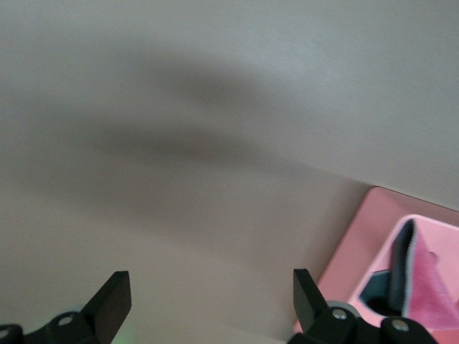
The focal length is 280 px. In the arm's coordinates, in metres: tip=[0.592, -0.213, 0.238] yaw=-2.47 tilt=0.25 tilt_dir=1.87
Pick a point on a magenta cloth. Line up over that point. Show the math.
Magenta cloth: at (429, 304)
Where the gripper would land: (237, 156)
Gap right in the picture ≈ 0.268 m
Gap up in the picture ≈ -0.193 m
Picture right, in the arm's axes = (cos(yaw), sin(yaw)) = (cos(-2.47), sin(-2.47)) = (-0.783, -0.622)
Picture up, in the arm's axes = (-sin(yaw), cos(yaw)) = (0.622, -0.783)
Move = gap right × picture right + gap up × picture up = 0.268 × (-0.783, -0.622) + (-0.193) × (0.622, -0.783) = (-0.330, -0.016) m
Goal = tip + move = (0.592, -0.213) + (-0.330, -0.016) = (0.262, -0.229) m
Length of the move = √((-0.330)² + (-0.016)²) = 0.330 m
Lined up before moving (within 0.02 m)? 0.330 ≥ 0.02, so no
